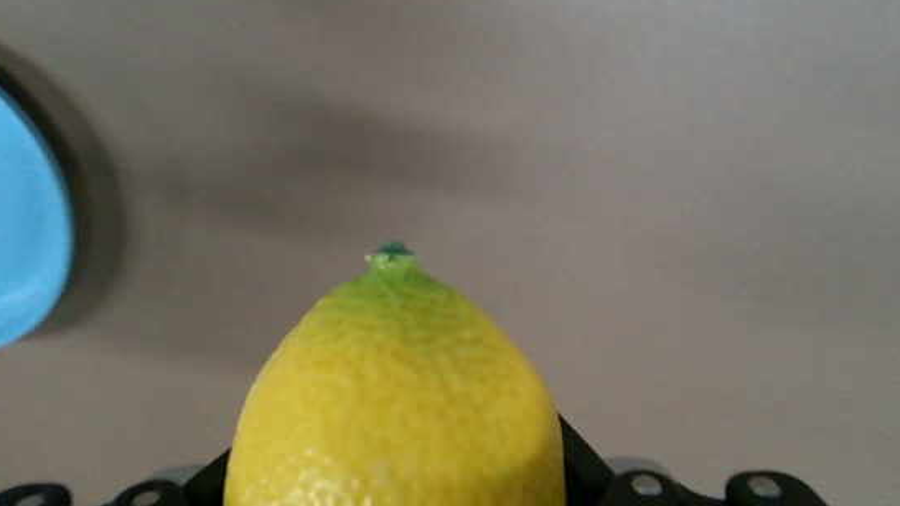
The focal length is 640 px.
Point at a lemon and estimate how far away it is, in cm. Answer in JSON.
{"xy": [399, 444], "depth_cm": 9.1}
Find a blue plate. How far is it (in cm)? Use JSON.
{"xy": [0, 205], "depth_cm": 35.5}
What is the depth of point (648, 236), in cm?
34.9
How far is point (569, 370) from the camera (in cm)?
38.2
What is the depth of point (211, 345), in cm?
39.3
